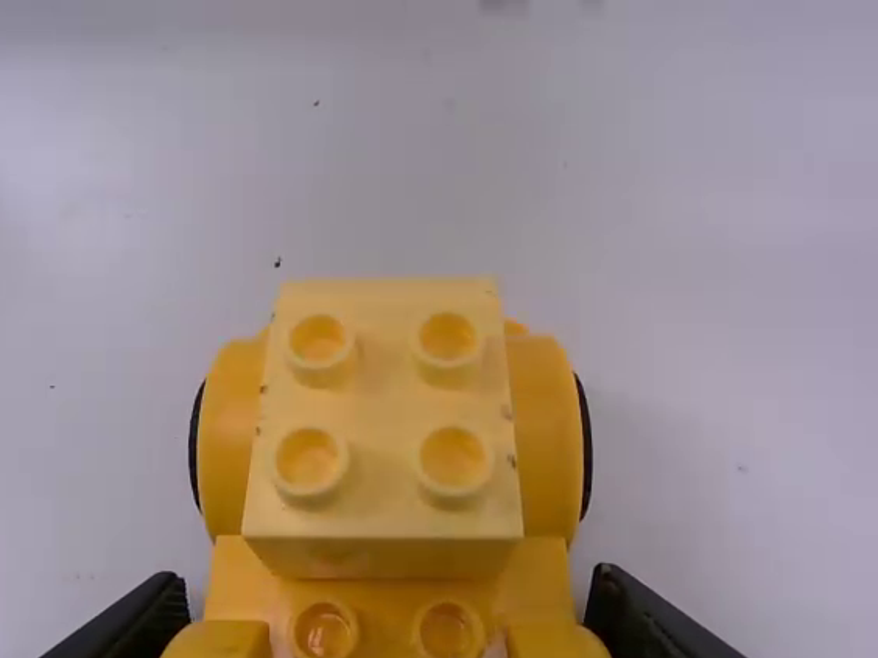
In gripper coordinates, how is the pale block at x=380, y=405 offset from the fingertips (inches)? Left 0.0 inches, up 1.5 inches and back 0.1 inches
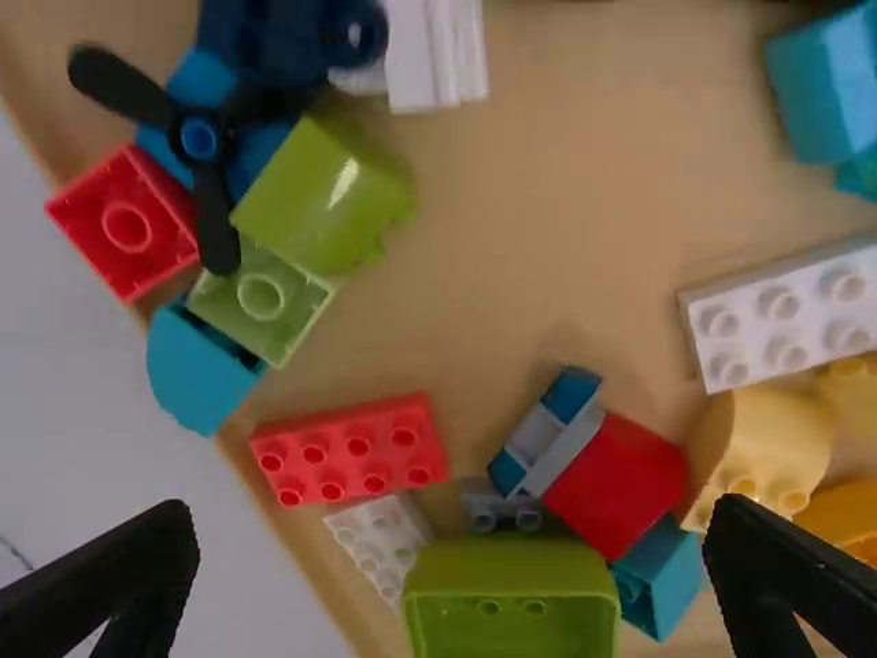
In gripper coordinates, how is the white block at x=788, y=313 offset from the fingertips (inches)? Right 3.8 inches, up 0.4 inches and forward 2.8 inches
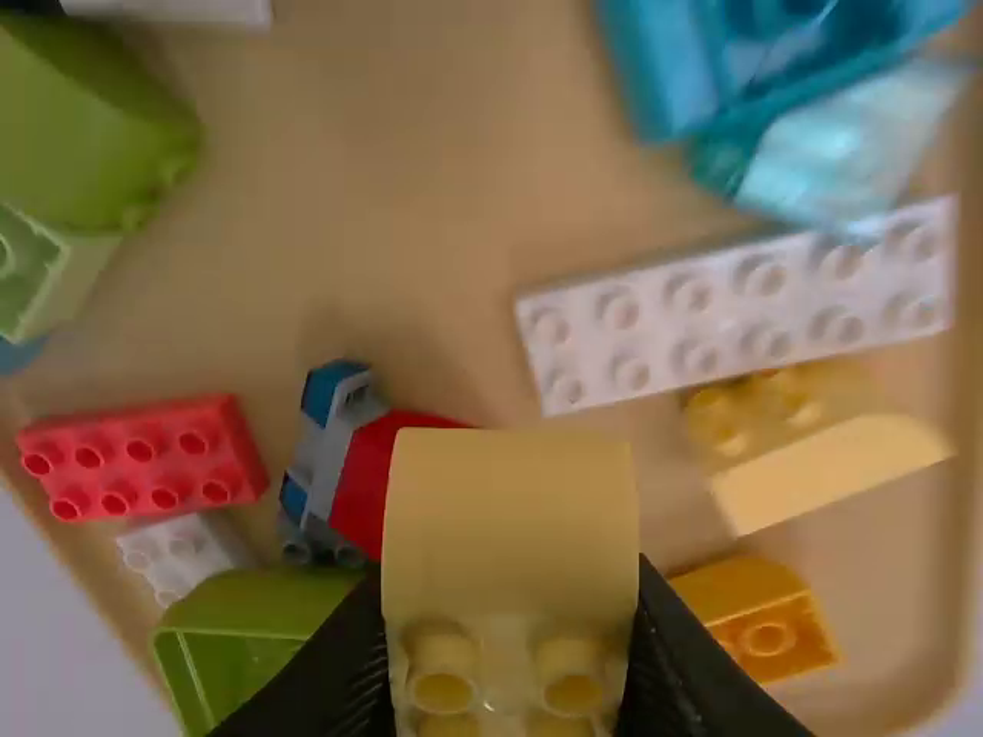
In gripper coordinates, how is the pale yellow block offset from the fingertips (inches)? Right 0.0 inches, up 0.8 inches and back 0.4 inches
